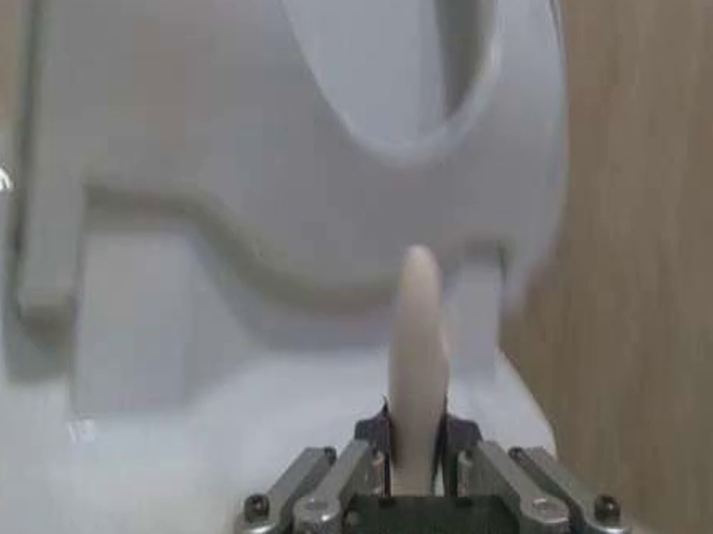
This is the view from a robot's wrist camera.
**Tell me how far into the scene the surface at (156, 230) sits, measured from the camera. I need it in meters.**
0.266

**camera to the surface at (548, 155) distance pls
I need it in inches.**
16.4

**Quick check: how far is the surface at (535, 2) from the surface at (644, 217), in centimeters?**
33.5

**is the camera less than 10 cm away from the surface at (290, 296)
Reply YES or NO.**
NO.

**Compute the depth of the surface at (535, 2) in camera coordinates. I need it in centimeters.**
41.1

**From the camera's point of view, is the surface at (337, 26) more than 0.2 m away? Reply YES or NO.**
YES.

